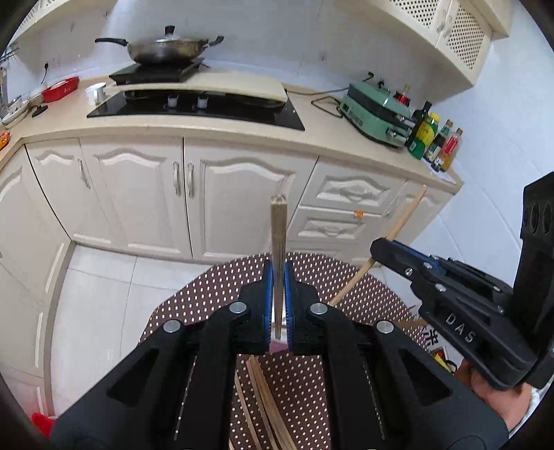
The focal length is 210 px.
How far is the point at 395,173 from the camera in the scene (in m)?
0.695

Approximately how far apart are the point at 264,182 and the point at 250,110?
0.241 metres

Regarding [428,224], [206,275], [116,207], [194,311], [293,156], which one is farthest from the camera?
[428,224]

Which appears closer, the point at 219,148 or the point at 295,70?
the point at 219,148

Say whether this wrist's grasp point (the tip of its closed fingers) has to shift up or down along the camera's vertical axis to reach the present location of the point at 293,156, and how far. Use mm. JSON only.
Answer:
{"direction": "up", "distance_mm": 201}

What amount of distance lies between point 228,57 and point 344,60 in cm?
57.3

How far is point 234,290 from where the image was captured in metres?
0.331

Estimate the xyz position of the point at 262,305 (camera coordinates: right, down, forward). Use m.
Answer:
(-0.006, 0.038, 0.082)

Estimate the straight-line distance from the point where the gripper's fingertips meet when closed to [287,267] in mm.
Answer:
20

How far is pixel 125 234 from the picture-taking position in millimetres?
798

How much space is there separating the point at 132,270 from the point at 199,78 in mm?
964

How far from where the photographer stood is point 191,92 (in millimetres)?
555

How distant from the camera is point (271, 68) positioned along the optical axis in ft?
2.840

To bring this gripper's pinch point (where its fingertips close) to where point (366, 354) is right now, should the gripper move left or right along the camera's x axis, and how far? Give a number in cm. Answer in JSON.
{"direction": "right", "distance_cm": 3.3}

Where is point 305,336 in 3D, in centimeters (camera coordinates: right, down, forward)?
(1.0, 4.4, 6.8)

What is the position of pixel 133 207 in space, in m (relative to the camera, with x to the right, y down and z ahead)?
(-0.557, -0.025, 0.685)

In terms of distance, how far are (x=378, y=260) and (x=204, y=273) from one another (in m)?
0.287

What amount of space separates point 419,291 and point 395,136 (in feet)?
2.540

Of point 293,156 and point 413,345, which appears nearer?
point 413,345

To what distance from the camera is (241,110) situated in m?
0.612

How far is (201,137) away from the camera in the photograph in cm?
52.5

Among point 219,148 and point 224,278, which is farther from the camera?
point 219,148

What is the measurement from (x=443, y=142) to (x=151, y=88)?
1.221 m

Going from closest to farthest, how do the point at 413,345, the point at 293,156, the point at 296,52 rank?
the point at 413,345, the point at 293,156, the point at 296,52

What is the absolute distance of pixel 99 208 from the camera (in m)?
0.660

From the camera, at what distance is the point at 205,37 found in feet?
2.281

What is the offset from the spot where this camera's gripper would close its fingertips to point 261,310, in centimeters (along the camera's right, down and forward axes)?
(-0.6, 0.4, -5.1)
